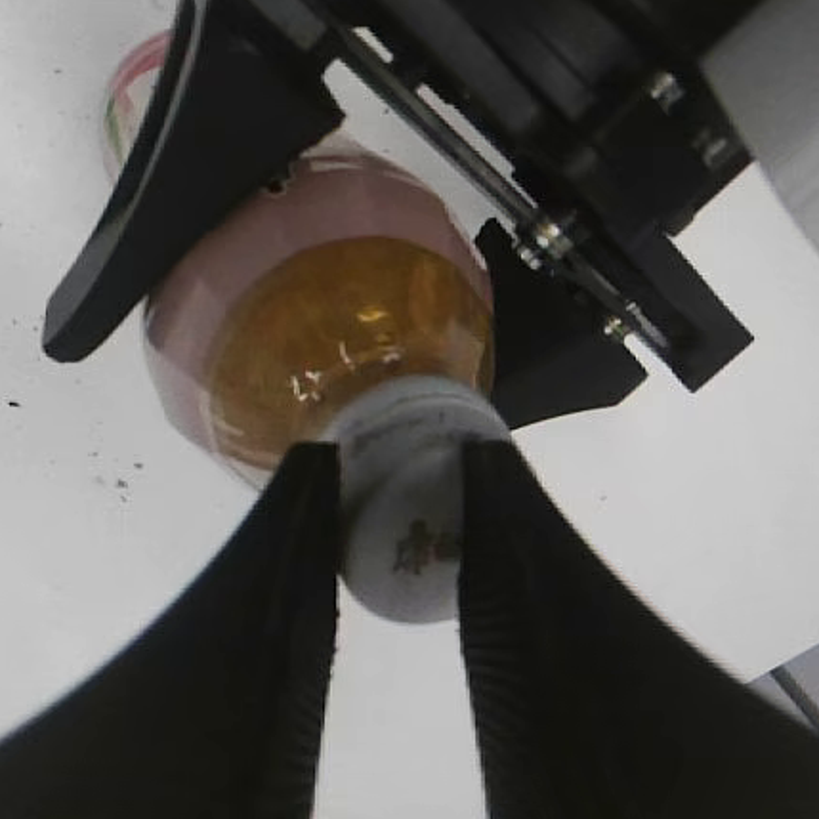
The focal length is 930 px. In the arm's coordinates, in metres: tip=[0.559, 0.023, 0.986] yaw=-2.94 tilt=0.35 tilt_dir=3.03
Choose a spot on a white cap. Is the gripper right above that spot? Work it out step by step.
White cap: at (405, 535)
Where the gripper would land: (404, 521)
Error right in the image ≈ -0.003 m
Error up in the image ≈ 0.006 m
Image right, in the arm's axes = (cos(yaw), sin(yaw)) = (cos(-2.94), sin(-2.94)) = (-0.980, -0.200)
Image up, in the arm's axes = (-sin(yaw), cos(yaw)) = (0.200, -0.980)
Move = error right × image right + error up × image up = -0.003 × (-0.980, -0.200) + 0.006 × (0.200, -0.980) = (0.004, -0.005) m
Goal = tip + move = (0.559, 0.023) + (0.004, -0.005) = (0.563, 0.018) m
Distance to move = √(0.004² + (-0.005)²) = 0.006 m
Lined up (within 0.02 m)? 0.006 < 0.02, so yes
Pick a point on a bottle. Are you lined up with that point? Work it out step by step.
Bottle: at (315, 312)
Where the gripper would land: (404, 521)
Error right in the image ≈ -0.004 m
Error up in the image ≈ 0.019 m
Image right, in the arm's axes = (cos(yaw), sin(yaw)) = (cos(-2.94), sin(-2.94)) = (-0.980, -0.200)
Image up, in the arm's axes = (-sin(yaw), cos(yaw)) = (0.200, -0.980)
Move = error right × image right + error up × image up = -0.004 × (-0.980, -0.200) + 0.019 × (0.200, -0.980) = (0.008, -0.018) m
Goal = tip + move = (0.559, 0.023) + (0.008, -0.018) = (0.567, 0.005) m
Distance to move = √(0.008² + (-0.018)²) = 0.01970 m
Lined up (within 0.02 m)? 0.01970 < 0.02, so yes
